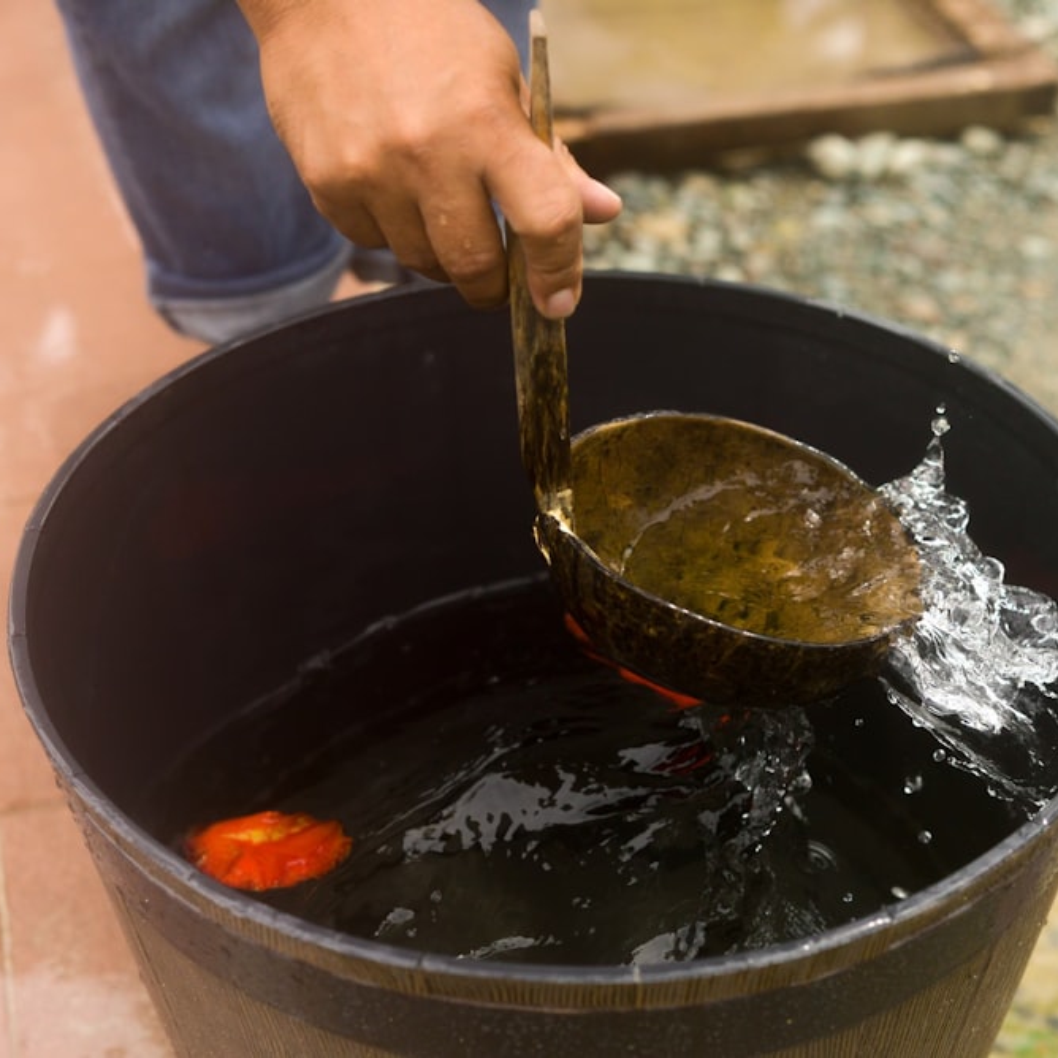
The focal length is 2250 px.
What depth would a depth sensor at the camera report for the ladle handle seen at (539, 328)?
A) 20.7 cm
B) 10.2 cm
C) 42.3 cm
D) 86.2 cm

D

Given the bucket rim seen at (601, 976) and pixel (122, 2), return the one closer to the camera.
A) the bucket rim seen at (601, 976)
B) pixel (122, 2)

A

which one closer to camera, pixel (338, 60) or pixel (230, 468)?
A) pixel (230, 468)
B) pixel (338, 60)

B

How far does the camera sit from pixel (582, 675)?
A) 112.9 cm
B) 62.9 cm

A

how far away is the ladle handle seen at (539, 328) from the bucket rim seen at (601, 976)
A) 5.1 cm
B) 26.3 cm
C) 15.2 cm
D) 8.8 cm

B

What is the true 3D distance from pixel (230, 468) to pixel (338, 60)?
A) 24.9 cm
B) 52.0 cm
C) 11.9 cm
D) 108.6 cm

A

